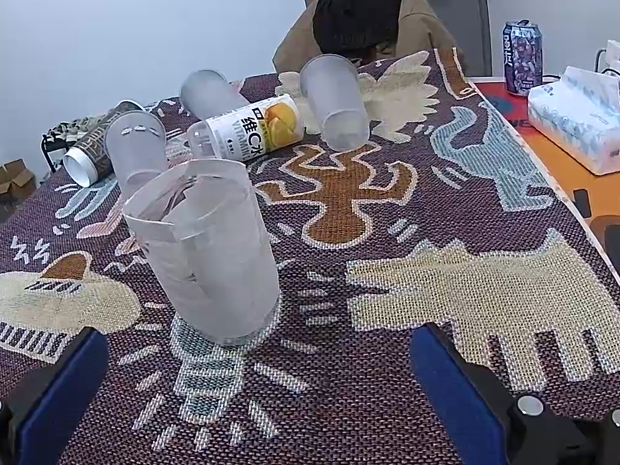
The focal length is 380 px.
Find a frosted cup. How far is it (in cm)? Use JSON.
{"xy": [328, 81], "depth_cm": 46.2}
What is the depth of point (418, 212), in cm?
30.3
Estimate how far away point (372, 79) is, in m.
0.569
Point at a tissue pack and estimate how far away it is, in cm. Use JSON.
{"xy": [577, 111], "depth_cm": 29.2}
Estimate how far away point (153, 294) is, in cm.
30.2
